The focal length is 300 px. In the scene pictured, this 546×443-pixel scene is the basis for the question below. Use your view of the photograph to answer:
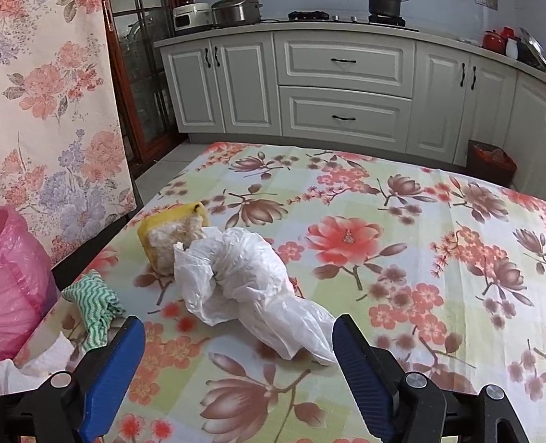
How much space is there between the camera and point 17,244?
0.218 metres

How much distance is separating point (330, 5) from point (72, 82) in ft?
5.726

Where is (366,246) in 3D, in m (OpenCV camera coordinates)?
(0.092, 0.023, 0.281)

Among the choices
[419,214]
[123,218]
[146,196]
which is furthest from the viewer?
[146,196]

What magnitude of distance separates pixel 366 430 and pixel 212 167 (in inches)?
14.94

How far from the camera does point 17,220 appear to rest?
0.786ft

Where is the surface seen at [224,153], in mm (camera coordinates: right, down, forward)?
(-74, -108, 459)

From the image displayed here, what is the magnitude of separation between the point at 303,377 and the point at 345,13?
204.4cm

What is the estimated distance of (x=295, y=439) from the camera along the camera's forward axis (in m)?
0.150

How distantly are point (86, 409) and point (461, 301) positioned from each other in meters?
0.275

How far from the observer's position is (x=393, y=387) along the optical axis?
0.069m

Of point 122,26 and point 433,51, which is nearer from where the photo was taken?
point 433,51

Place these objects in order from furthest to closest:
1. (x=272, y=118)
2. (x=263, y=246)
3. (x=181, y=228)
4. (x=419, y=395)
(x=272, y=118), (x=181, y=228), (x=263, y=246), (x=419, y=395)

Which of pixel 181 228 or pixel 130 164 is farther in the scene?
pixel 130 164

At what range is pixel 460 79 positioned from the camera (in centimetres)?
114.5

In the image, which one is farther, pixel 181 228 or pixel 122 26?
pixel 122 26

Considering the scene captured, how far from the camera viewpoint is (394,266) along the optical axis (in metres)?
0.258

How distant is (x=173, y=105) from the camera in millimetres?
1840

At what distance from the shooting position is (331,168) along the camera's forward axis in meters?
0.401

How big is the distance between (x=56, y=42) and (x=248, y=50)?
125.1 cm

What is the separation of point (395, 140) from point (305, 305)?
1.546 metres

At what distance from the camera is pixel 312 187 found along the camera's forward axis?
1.198 ft

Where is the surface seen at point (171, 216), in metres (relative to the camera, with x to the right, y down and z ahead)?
(-0.088, -0.005, 0.249)
